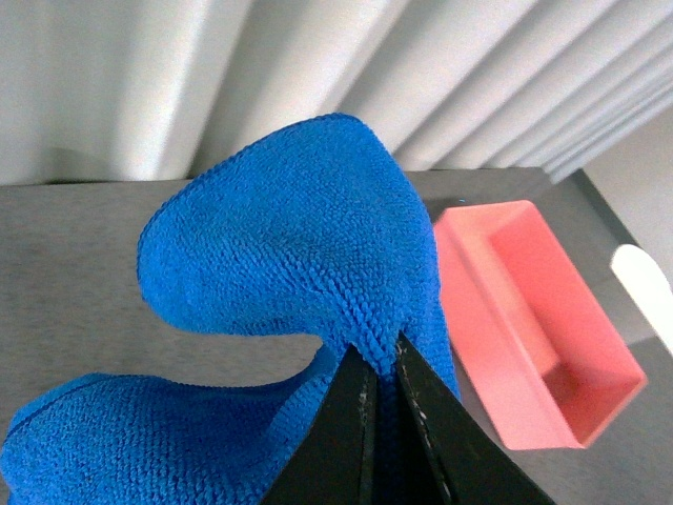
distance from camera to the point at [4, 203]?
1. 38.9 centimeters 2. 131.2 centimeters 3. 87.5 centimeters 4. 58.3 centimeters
1.
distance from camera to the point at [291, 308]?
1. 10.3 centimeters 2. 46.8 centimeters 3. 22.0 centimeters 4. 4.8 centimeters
1.
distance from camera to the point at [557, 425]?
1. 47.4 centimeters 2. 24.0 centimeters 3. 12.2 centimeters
1.
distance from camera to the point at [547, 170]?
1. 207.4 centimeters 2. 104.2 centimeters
2.
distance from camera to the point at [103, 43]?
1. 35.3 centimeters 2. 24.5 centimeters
1.
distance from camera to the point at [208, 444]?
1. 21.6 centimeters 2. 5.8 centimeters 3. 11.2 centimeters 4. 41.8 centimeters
3.
